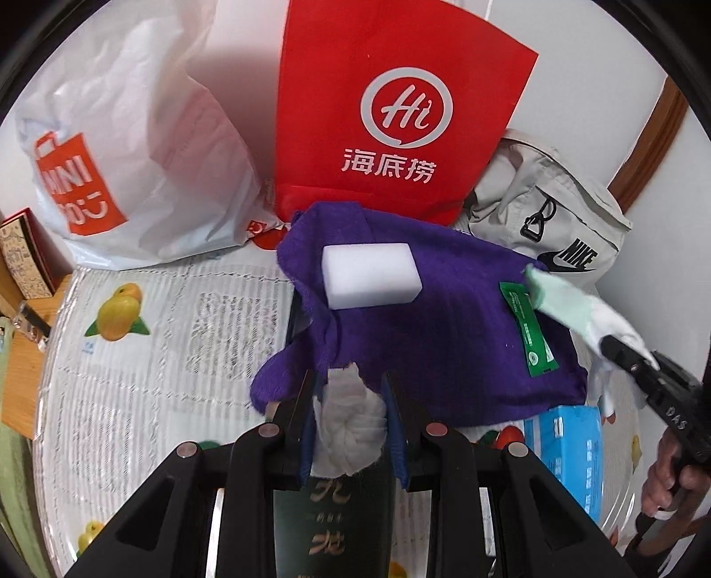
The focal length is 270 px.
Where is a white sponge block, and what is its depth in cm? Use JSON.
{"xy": [371, 276], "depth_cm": 22.7}
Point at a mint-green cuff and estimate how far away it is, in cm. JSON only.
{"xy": [565, 303], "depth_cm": 15.8}
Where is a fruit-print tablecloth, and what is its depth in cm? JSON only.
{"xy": [156, 334], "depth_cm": 20.2}
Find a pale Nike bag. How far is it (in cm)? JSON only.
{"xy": [547, 222], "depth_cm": 27.6}
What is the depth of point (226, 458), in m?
0.070
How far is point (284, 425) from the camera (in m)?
0.082
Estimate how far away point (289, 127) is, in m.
0.201
